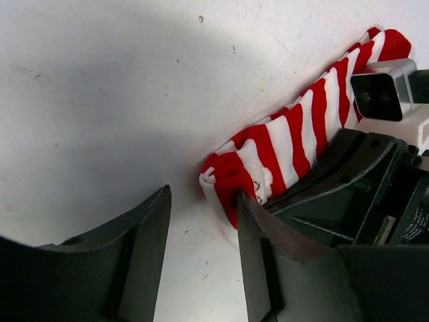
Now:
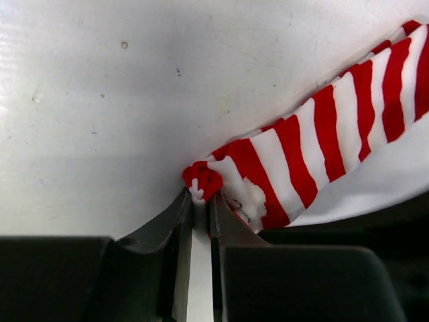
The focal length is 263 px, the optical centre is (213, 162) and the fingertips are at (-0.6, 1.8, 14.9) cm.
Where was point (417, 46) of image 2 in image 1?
[377, 48]
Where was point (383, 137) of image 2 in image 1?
[355, 122]
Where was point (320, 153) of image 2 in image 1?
[314, 138]
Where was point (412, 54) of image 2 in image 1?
[374, 54]
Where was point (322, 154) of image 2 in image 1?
[315, 139]
